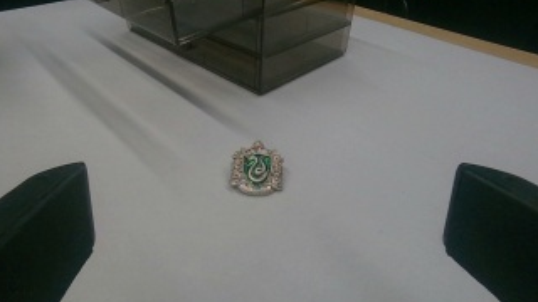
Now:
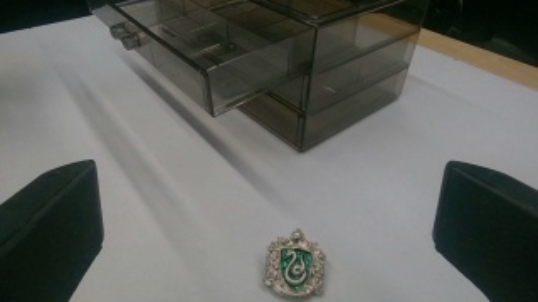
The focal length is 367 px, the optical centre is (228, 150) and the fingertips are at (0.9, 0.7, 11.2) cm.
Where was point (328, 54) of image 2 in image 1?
[277, 3]
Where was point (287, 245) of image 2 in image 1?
[249, 153]
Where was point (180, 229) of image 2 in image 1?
[153, 153]
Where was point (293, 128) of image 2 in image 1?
[251, 75]
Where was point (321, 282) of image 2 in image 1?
[280, 180]
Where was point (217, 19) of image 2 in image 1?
out of view
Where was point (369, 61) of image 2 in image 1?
[315, 16]
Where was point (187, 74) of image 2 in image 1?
[152, 18]
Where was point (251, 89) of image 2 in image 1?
[211, 26]
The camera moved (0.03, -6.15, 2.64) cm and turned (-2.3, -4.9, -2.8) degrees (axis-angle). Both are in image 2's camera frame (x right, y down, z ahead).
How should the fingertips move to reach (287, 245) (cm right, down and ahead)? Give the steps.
Match in image 1: (249, 153)
Lens distortion: small
Without the rotation = (249, 153) rotated by (2.3, 4.9, 2.8) degrees = (281, 140)
Shift in y = 140 - 245 = -105 px
Pixels from centre = 140 - 150 = -10 px
Depth = (focal length * move down - pixels from centre * move ahead) / shift = (367 * (-6.15) - (-10) * 2.64) / (-105) = (-2257.05 - (-26.4)) / (-105) = -2230.65 / (-105) = 21.2 cm
Right of the camera = (x - centre x) * depth / focal length = (287 - 228) * 21.2 / 367 = 3.4 cm
Down from the camera = (y - centre y) * depth / focal length = (245 - 150) * 21.2 / 367 = 5.5 cm
From the fingertips = (right, down, depth) - fingertips = (3.4, 5.5, 21.2) - (0.9, 0.7, 11.2) = (2.5, 4.8, 10.0) cm
Would the fingertips close on that exact spot? no
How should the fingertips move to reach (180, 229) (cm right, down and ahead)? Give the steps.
Match in image 1: (153, 153)
Lens distortion: small
Without the rotation = (153, 153) rotated by (2.3, 4.9, 2.8) degrees = (185, 135)
Shift in y = 135 - 229 = -94 px
Pixels from centre = 135 - 150 = -15 px
Depth = (focal length * move down - pixels from centre * move ahead) / shift = (367 * (-6.15) - (-15) * 2.64) / (-94) = (-2257.05 - (-39.6)) / (-94) = -2217.45 / (-94) = 23.6 cm
Right of the camera = (x - centre x) * depth / focal length = (180 - 228) * 23.6 / 367 = -3.1 cm
Down from the camera = (y - centre y) * depth / focal length = (229 - 150) * 23.6 / 367 = 5.1 cm
From the fingertips = (right, down, depth) - fingertips = (-3.1, 5.1, 23.6) - (0.9, 0.7, 11.2) = (-4.0, 4.4, 12.4) cm
Would the fingertips close on that exact spot? no
